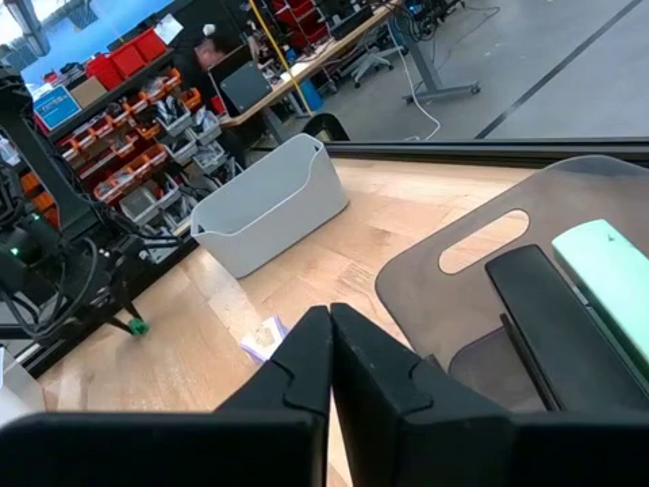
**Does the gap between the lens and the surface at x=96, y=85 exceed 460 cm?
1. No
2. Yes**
1. No

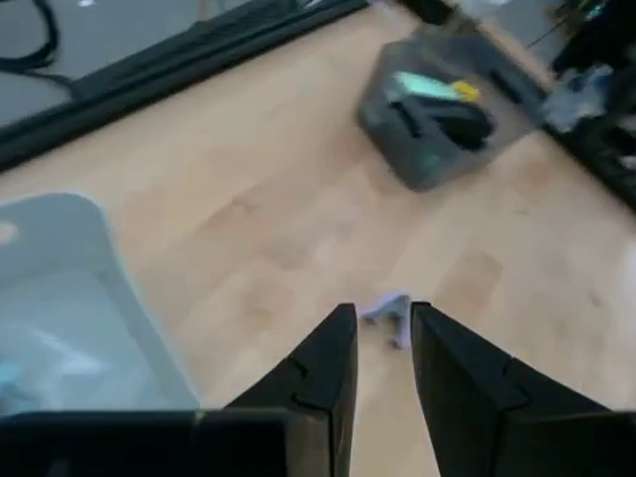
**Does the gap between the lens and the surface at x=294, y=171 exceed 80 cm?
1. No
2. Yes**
1. No

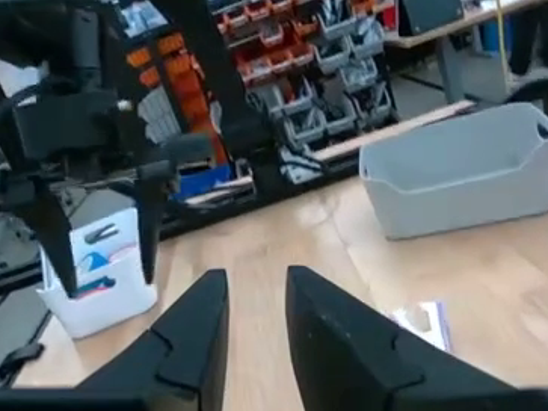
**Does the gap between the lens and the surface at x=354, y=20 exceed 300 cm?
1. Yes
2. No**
2. No

